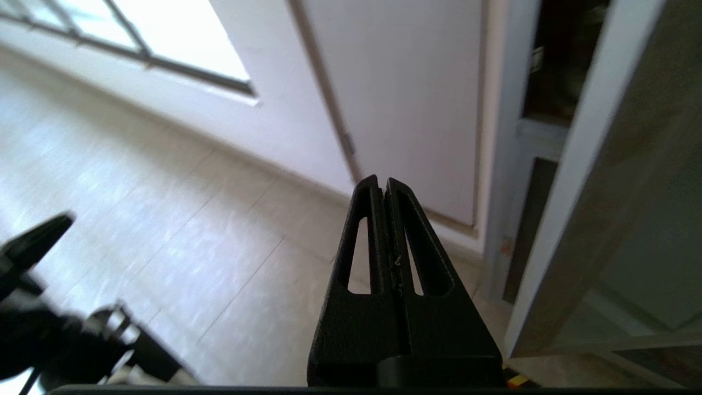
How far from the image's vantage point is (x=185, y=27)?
1547 mm

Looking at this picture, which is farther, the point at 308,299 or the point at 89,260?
the point at 89,260

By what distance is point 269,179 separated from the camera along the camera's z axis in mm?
2021

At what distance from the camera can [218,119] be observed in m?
1.976

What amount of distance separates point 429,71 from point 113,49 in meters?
2.322

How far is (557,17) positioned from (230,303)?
160.8 centimetres

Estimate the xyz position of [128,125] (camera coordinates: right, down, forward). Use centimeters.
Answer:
(-176.9, -58.0, 278.4)

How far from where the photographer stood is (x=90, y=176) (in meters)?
2.548

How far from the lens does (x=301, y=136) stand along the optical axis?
5.036 feet

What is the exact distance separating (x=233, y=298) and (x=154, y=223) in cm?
81.2

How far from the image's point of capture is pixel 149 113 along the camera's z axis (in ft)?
9.098

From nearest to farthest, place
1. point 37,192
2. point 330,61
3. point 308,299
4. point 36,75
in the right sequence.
point 330,61 → point 308,299 → point 37,192 → point 36,75

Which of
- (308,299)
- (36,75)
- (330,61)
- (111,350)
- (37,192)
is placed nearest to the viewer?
(111,350)

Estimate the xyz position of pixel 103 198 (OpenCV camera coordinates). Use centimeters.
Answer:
(-166.4, -0.8, 235.7)

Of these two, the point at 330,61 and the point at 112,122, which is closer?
the point at 330,61

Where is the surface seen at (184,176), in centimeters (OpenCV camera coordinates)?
(-106.2, -14.2, 223.6)

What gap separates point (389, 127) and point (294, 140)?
0.564 m

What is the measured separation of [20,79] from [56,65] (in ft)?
2.832

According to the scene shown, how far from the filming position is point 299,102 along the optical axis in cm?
132.5

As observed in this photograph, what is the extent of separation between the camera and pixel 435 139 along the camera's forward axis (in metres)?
1.092

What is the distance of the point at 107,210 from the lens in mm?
2278

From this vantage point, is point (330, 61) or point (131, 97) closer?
point (330, 61)

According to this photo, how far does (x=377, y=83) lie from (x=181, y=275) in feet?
4.653
